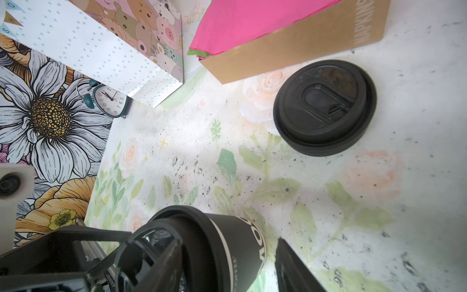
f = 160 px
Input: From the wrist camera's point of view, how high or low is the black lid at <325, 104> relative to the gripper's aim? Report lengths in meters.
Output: 0.058m up
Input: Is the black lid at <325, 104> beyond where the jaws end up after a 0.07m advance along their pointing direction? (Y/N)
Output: Y
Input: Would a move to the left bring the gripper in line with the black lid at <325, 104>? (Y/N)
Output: N
